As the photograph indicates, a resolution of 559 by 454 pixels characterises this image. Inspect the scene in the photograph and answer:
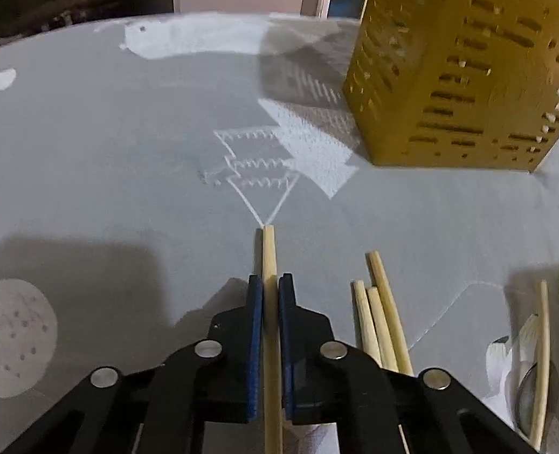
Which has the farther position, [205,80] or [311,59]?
[311,59]

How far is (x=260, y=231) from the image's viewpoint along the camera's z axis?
5.83 inches

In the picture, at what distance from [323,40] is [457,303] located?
0.21 metres

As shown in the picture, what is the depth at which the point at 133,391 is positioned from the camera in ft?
0.20

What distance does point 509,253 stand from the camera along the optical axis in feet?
0.52

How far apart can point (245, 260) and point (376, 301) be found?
0.06 meters

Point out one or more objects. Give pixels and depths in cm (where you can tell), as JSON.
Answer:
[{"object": "yellow slotted utensil holder", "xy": [463, 76], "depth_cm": 13.1}, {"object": "pale wooden chopstick", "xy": [269, 254], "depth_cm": 13.8}, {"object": "metal spoon", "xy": [528, 392]}]

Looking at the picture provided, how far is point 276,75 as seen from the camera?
0.21m

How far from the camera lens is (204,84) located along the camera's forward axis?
195 mm

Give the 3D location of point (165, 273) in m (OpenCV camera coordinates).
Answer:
(-0.047, 0.020, 0.132)

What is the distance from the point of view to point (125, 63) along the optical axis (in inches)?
7.86

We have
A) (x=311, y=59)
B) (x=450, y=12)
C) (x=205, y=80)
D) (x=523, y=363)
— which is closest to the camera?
(x=450, y=12)

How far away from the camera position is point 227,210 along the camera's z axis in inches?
5.96

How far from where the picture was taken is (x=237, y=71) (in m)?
0.20

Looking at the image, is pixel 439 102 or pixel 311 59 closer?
pixel 439 102

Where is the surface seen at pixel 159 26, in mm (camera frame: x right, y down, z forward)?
(-98, -163, 224)

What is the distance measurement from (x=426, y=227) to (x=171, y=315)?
0.422 feet

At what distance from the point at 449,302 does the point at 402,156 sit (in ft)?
0.28
